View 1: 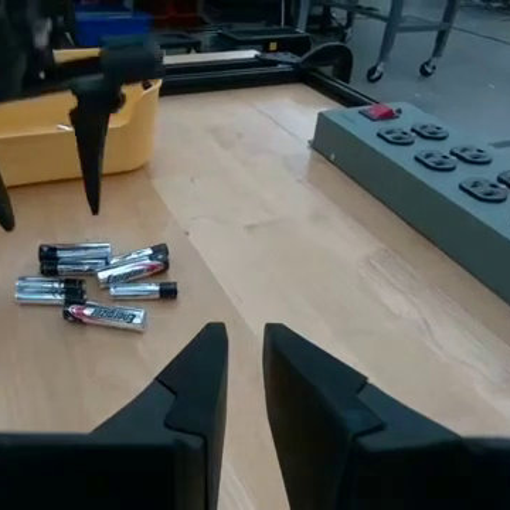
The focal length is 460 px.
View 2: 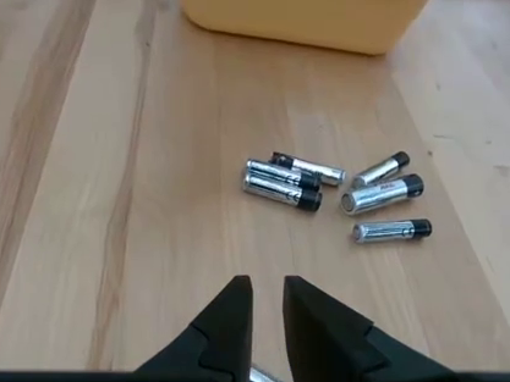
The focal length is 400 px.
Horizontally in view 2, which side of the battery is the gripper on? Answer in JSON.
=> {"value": "left"}
